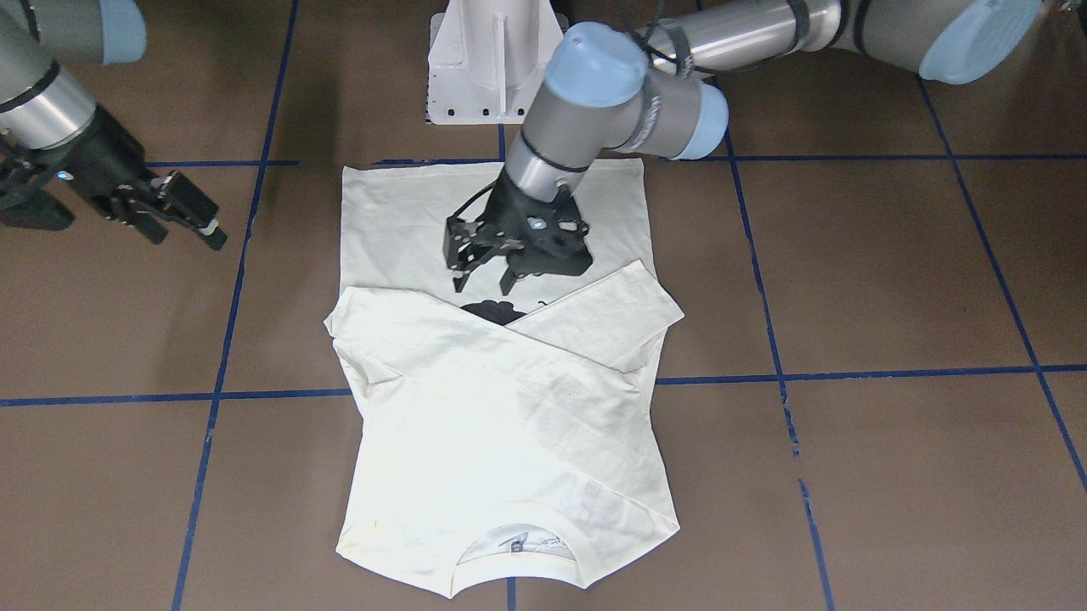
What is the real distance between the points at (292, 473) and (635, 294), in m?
0.54
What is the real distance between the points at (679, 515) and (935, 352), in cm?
47.7
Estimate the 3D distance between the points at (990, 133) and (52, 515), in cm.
159.0
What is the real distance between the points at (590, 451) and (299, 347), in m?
0.44
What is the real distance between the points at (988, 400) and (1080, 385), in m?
0.15
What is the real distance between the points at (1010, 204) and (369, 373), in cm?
110.4
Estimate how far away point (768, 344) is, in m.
0.88
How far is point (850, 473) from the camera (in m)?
0.80
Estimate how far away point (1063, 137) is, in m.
1.08
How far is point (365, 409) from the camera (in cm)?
79.6
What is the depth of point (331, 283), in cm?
88.7
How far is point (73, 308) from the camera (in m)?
0.85
